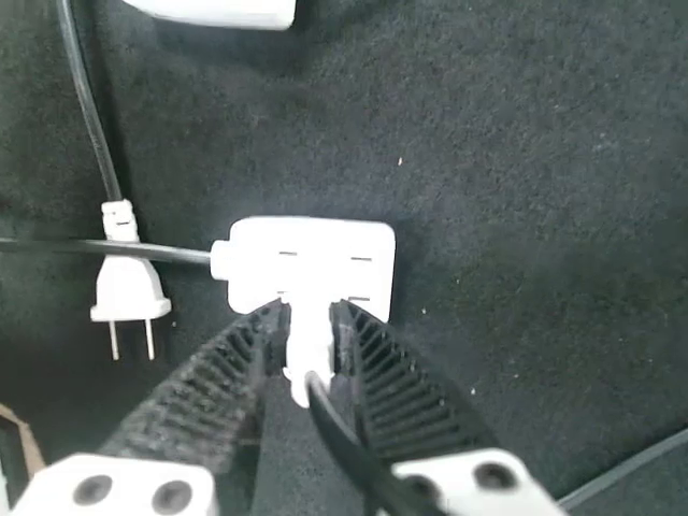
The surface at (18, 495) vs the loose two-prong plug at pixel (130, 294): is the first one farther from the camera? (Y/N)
Y.
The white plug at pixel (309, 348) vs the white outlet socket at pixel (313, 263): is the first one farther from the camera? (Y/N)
N.
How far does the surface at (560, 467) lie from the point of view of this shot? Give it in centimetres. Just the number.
16.2
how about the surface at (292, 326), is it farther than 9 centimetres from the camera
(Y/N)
Y.
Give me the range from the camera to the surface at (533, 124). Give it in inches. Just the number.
5.8
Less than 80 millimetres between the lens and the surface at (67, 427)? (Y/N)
N.
